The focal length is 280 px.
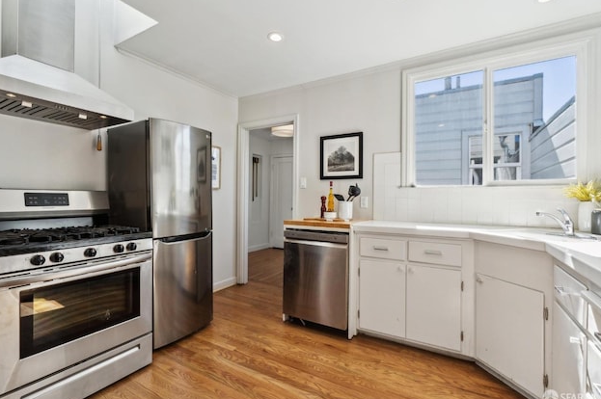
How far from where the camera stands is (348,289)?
93.7 inches

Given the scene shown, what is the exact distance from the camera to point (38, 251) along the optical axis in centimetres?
146

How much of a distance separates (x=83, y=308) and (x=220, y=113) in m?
2.62

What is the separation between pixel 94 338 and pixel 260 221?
466cm

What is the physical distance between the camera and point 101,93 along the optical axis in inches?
78.2

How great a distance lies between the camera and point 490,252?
1880mm

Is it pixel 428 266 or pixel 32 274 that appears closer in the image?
pixel 32 274

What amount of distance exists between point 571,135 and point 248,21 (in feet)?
8.52

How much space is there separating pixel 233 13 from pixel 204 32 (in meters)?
0.37

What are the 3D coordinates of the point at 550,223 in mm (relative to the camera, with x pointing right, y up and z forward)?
(1918, -182, 2191)

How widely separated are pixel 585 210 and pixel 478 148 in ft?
2.81

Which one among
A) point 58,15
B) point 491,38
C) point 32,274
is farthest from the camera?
point 491,38

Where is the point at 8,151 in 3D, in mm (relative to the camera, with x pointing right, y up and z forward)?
(-1986, 324, 1928)

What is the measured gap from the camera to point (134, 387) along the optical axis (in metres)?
1.75

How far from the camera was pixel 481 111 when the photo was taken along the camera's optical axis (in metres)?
2.53

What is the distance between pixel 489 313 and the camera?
1875mm

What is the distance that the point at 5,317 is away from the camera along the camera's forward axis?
1.36m

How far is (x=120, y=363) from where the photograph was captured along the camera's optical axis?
1.80m

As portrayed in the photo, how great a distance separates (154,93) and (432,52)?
8.82 feet

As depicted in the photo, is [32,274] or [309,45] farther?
[309,45]

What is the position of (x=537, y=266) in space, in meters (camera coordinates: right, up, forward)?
(1.33, -0.38, 1.60)

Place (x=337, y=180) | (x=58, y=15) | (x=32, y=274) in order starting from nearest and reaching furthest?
(x=32, y=274)
(x=58, y=15)
(x=337, y=180)
